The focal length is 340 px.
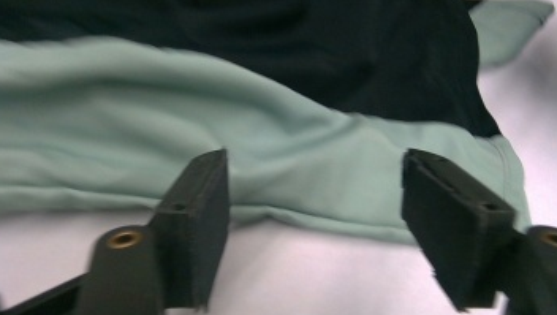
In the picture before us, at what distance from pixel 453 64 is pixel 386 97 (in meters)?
0.058

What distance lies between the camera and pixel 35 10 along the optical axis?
0.139 m

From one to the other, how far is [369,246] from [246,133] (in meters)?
0.069

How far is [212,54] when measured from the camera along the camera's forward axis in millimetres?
153

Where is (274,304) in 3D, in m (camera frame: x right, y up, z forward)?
(-0.001, -0.053, 0.124)

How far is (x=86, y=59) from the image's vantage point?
10.2cm

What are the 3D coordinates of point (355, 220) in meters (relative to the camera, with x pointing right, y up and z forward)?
(0.032, -0.026, 0.142)

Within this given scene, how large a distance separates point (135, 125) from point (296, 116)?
0.062 metres

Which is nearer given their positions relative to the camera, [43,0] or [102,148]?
[102,148]

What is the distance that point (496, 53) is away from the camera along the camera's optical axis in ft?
0.737

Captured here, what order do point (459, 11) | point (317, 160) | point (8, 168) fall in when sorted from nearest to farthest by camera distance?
point (8, 168), point (317, 160), point (459, 11)

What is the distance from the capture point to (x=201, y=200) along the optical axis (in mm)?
71

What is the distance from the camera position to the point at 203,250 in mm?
71

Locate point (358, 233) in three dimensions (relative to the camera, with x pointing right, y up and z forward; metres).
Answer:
(0.033, -0.031, 0.141)

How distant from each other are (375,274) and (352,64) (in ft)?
0.336

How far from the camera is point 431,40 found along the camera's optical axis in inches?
7.96

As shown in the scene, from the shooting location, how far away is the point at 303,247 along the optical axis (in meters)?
0.137

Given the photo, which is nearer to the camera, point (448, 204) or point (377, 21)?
point (448, 204)

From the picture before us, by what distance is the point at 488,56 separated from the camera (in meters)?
0.221

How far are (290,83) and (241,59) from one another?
2.5 centimetres

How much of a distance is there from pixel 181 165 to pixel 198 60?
0.036 meters

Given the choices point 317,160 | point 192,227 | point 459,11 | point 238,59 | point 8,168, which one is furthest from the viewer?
point 459,11

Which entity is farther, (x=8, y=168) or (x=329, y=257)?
(x=329, y=257)
